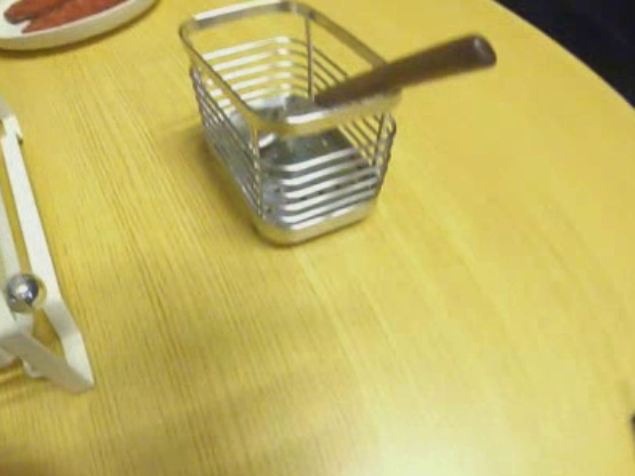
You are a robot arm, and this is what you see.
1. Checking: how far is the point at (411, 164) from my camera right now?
0.327 m
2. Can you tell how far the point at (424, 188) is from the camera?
0.315 m
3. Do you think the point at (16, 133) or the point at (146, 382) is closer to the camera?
The point at (146, 382)
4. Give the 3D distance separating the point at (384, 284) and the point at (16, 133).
0.265 m
